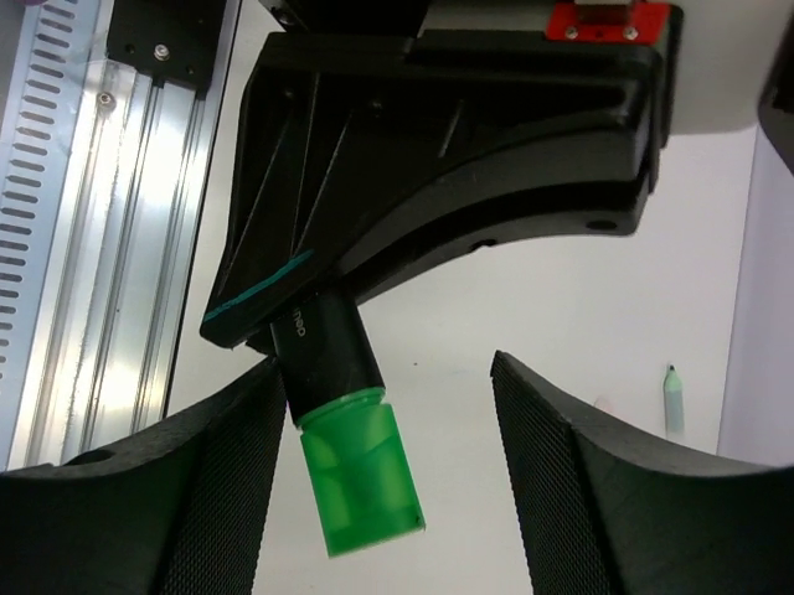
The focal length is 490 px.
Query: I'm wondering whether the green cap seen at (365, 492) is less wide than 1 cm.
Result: no
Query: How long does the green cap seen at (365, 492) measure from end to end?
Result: 3.3 cm
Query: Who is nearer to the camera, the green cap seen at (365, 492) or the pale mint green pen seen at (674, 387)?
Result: the green cap
